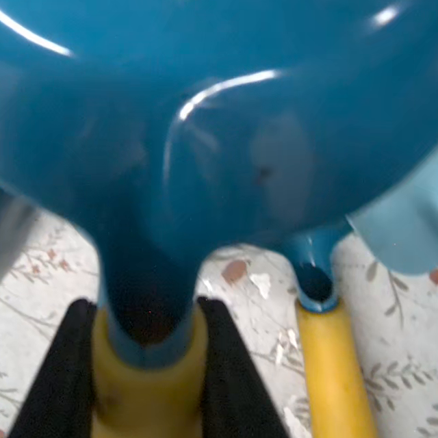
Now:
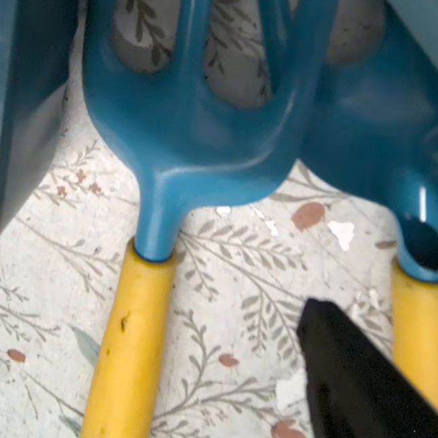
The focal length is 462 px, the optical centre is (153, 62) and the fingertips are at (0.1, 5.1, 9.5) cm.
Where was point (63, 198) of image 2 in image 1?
[37, 275]
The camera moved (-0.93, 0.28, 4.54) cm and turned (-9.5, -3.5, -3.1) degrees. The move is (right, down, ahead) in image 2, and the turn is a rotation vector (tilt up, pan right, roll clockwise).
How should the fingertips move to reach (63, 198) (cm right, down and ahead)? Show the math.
In image 1: (37, 275)
Lens distortion: small, but non-square pixels can throw off triangulation
Estimated depth ≈ 16.9 cm
Right of the camera ≈ -3.3 cm
Down from the camera ≈ 4.6 cm
From the fingertips = (right, down, depth) − fingertips = (-3.3, 4.6, 16.9) − (0.1, 5.1, 9.5) = (-3.4, -0.5, 7.4) cm
Is that point where the fingertips would close? no
